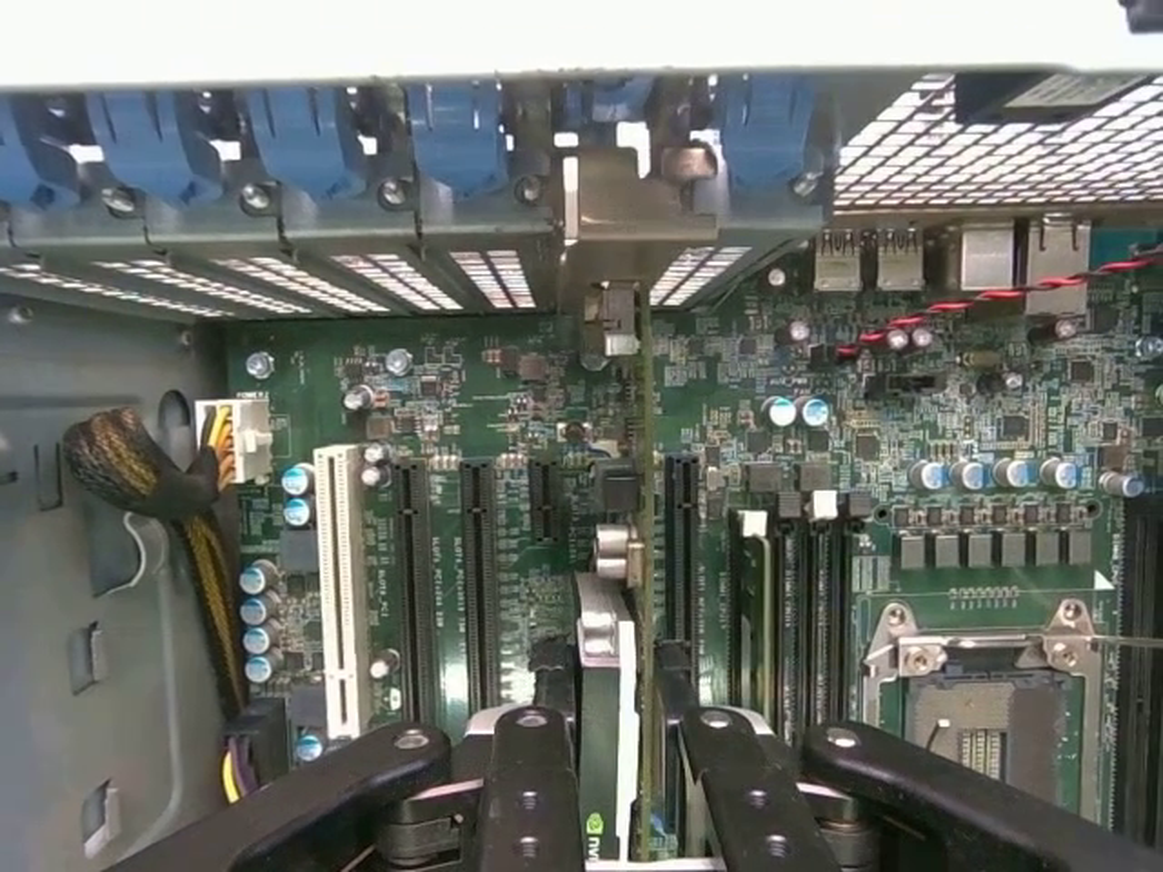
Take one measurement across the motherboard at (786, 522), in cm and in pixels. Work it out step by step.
True size ≈ 26.4 cm
Edges: (271, 482), (1122, 548)
Size in the image = sqrt((1122 - 271)^2 + (548 - 482)^2) = 854 px
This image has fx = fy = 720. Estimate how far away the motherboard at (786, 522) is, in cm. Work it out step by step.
Depth = focal length * true size / size in the image = 720 * 26.4 / 854 = 22.3 cm
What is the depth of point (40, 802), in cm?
14.6
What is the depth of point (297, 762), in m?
0.218
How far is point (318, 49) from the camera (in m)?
0.064
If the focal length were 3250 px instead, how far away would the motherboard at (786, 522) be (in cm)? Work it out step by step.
Depth = focal length * true size / size in the image = 3250 * 26.4 / 854 = 100.5 cm
